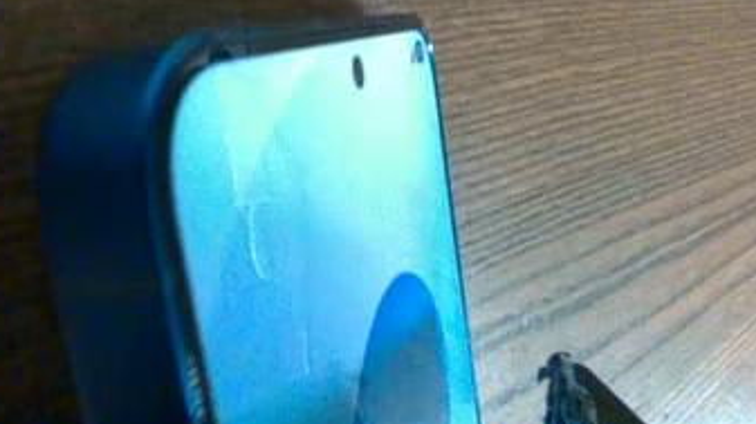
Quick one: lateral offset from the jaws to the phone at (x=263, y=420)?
left by 13 mm
